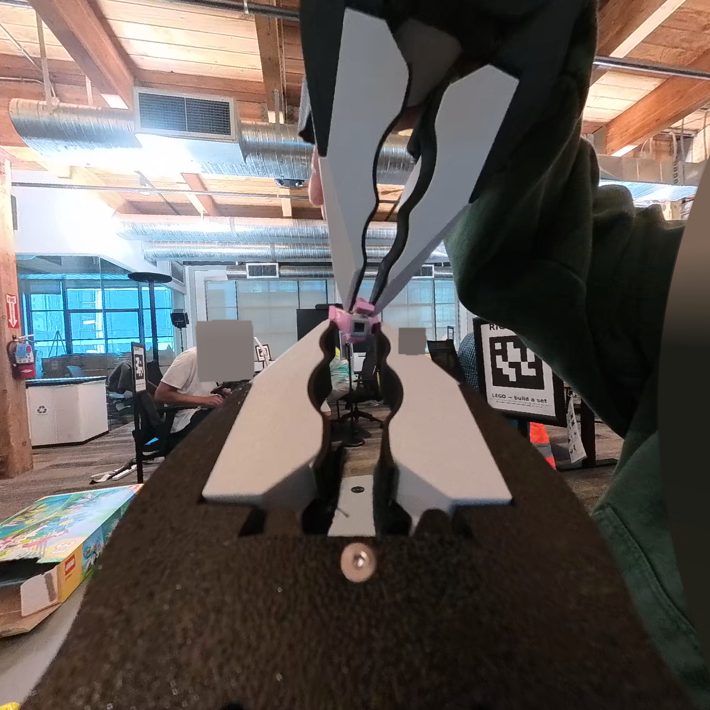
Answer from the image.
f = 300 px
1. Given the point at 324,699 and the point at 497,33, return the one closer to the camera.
the point at 324,699
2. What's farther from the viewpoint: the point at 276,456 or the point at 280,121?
the point at 280,121
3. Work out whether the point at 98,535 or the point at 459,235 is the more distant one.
the point at 98,535
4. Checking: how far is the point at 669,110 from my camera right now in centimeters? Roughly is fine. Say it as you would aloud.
two hundred seventy-eight centimetres
